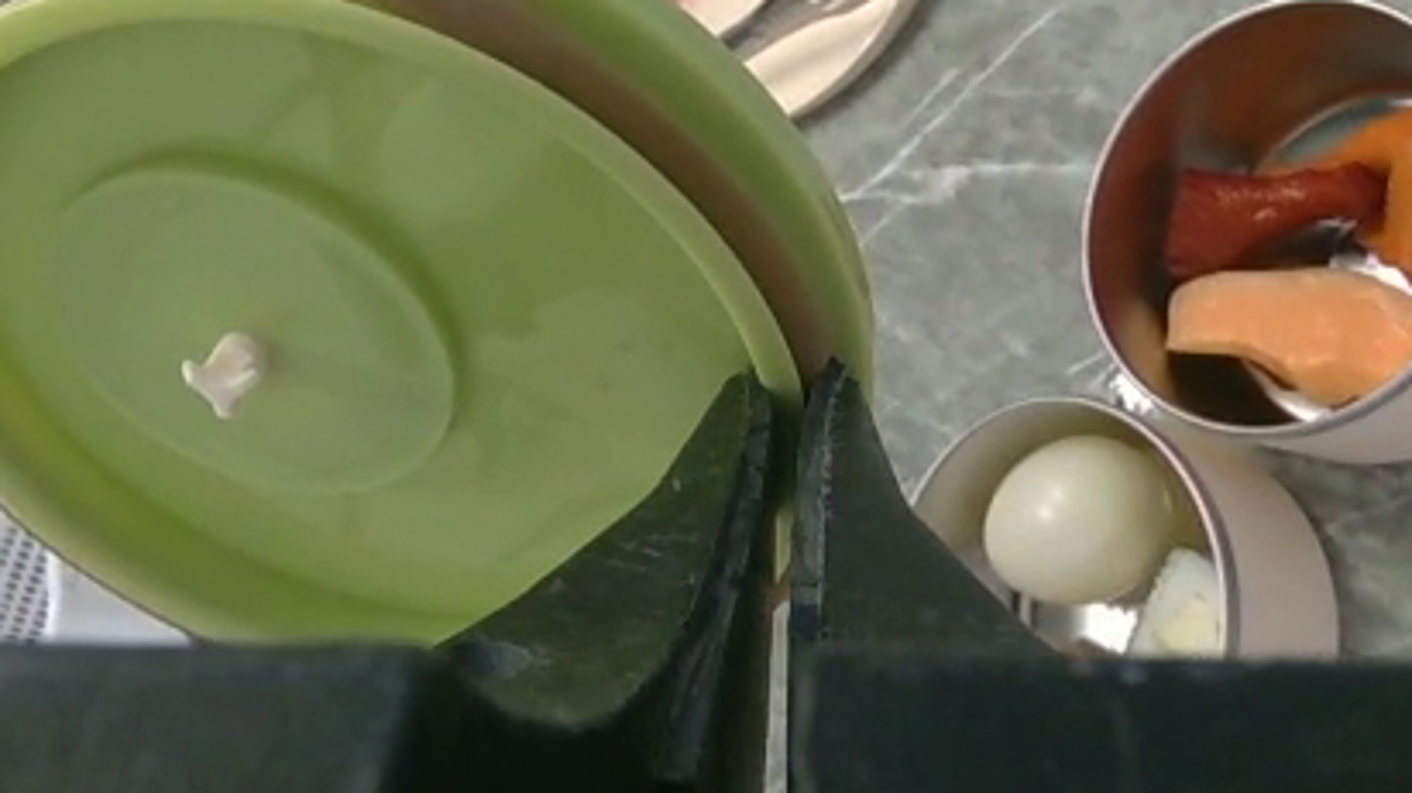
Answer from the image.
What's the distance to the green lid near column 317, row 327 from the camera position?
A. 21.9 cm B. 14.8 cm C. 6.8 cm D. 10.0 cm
B. 14.8 cm
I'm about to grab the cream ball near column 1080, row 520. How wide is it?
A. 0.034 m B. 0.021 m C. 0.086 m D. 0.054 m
D. 0.054 m
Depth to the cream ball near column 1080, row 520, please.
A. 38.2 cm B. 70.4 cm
A. 38.2 cm
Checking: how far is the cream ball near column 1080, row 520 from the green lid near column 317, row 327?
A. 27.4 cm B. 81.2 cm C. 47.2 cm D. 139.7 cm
A. 27.4 cm
